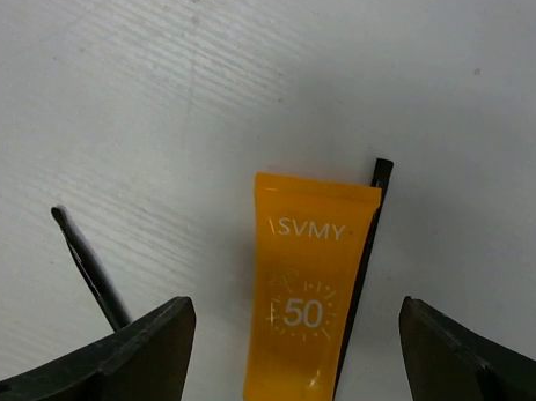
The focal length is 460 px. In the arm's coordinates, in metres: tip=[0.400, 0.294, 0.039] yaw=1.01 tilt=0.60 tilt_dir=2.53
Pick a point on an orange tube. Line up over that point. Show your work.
Orange tube: pixel (313, 223)
Spot straight below the gripper: (294, 290)
Offset right in the picture: about 0.006 m
Offset up in the picture: about 0.024 m
Picture right, in the arm's axes = (cos(yaw), sin(yaw)) = (cos(1.01), sin(1.01)) = (0.532, 0.847)
Picture up, in the arm's axes = (-sin(yaw), cos(yaw)) = (-0.847, 0.532)
Move = offset right * picture right + offset up * picture up = 0.006 * (0.532, 0.847) + 0.024 * (-0.847, 0.532) = (-0.017, 0.018) m
Target = tip + move = (0.400, 0.294) + (-0.017, 0.018) = (0.383, 0.312) m
Length of the move = sqrt((-0.017)^2 + 0.018^2) = 0.025 m
Lined up before moving (within 0.02 m)? 0.025 >= 0.02, so no
